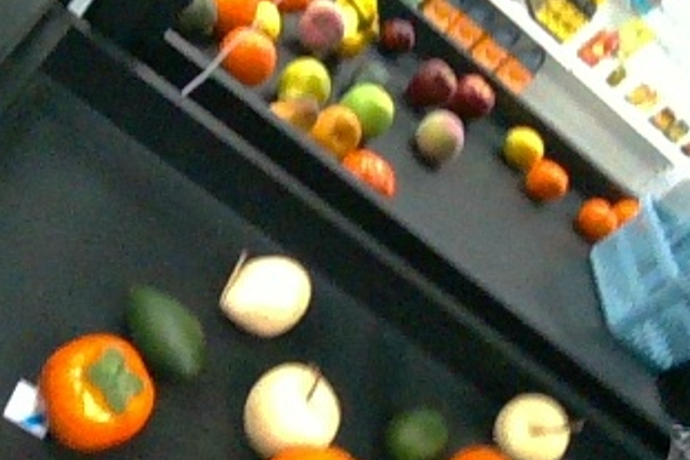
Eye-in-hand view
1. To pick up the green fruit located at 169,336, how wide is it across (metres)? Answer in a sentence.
The breadth of the green fruit located at 169,336 is about 0.06 m.
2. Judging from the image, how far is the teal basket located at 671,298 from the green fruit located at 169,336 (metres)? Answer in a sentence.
distance from the teal basket located at 671,298 to the green fruit located at 169,336 is roughly 1.03 m
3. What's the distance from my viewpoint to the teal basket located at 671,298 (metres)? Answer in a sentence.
The teal basket located at 671,298 is at a depth of 1.44 m.
